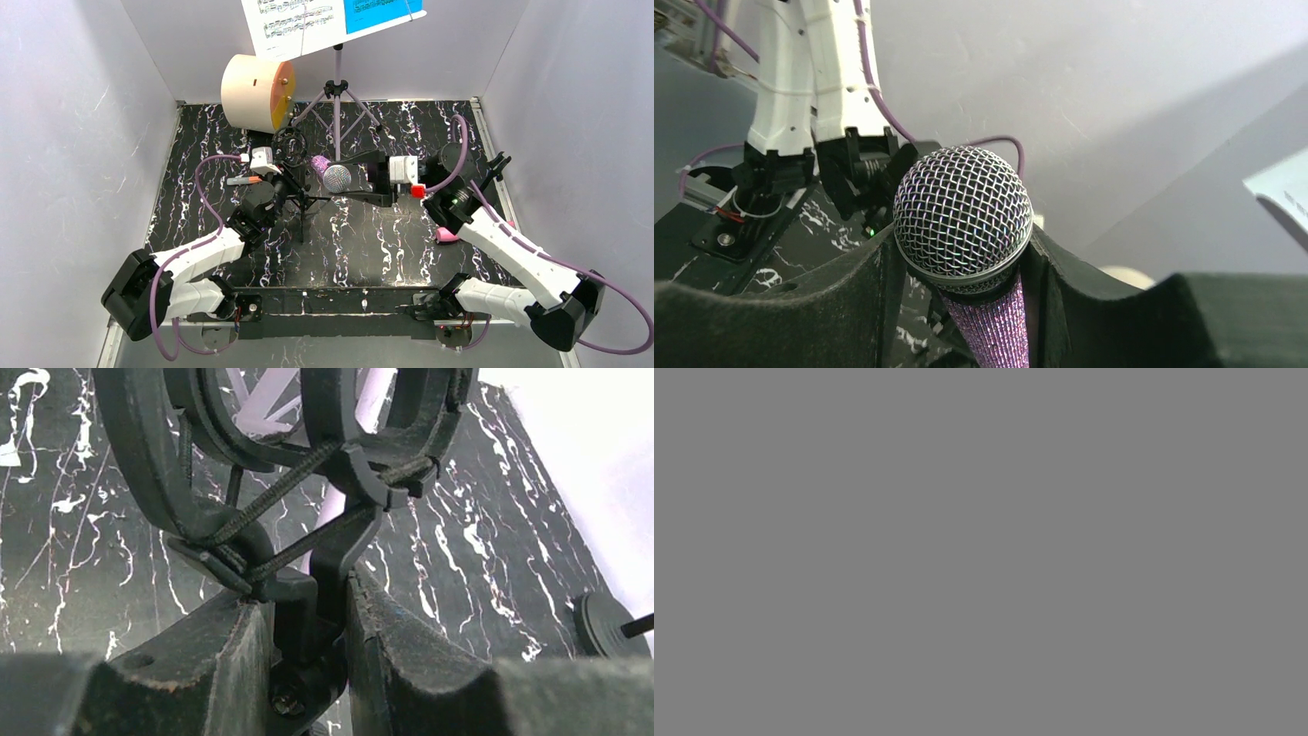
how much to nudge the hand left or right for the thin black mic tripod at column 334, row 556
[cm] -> 0.7 centimeters to the right
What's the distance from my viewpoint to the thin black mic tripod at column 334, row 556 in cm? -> approx. 12.6 centimeters
